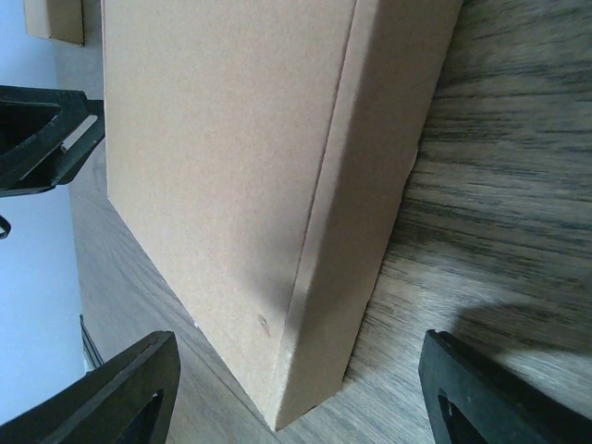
At what distance from the camera does the surface at [76, 47] appear? Tell me briefly.
Relative to the camera, the surface at [76, 47] sits at a depth of 41.9 cm.

At what distance from the camera does the surface at [431, 417] appear? Tell me briefly.
Relative to the camera, the surface at [431, 417] sits at a depth of 9.2 cm.

At what distance from the camera does the surface at [80, 223] appear? Tell me briefly.
Relative to the camera, the surface at [80, 223] sits at a depth of 54.7 cm.

At what distance from the camera does the surface at [134, 48] appear? Tell me briefly.
Relative to the camera, the surface at [134, 48] sits at a depth of 17.1 cm.

